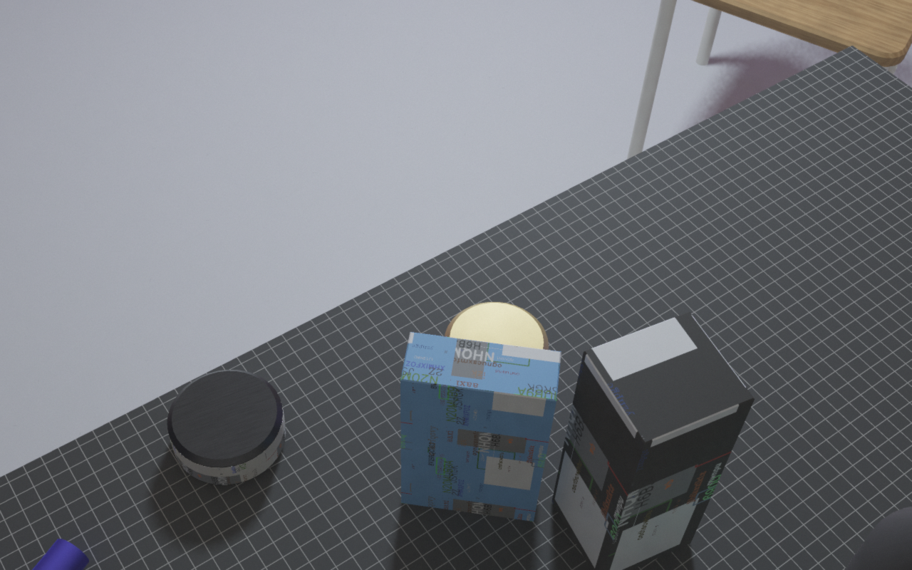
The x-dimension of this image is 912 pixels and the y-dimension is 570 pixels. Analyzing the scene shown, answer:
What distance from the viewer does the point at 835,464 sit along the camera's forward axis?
84.9 centimetres

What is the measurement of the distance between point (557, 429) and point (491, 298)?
0.14 metres

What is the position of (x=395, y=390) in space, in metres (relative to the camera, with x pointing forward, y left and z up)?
(0.878, 0.048, -0.084)

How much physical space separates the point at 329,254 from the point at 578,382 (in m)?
1.45

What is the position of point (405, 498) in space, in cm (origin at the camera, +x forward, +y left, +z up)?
(80.8, 3.7, -15.6)

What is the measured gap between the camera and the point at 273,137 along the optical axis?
2298 mm

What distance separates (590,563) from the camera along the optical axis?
0.78 m

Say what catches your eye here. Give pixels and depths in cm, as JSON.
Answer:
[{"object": "box", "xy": [475, 425], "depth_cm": 71.8}]

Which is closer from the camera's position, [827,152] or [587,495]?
[587,495]

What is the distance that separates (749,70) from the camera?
248.7cm

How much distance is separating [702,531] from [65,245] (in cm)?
160.2

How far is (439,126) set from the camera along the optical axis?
2.34m

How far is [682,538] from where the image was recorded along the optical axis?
2.577 feet

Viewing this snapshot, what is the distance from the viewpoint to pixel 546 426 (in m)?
0.71

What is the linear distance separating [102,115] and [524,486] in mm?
1811

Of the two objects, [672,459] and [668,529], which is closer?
[672,459]

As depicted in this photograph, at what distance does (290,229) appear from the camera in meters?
2.14

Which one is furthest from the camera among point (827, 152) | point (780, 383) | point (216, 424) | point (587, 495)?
point (827, 152)
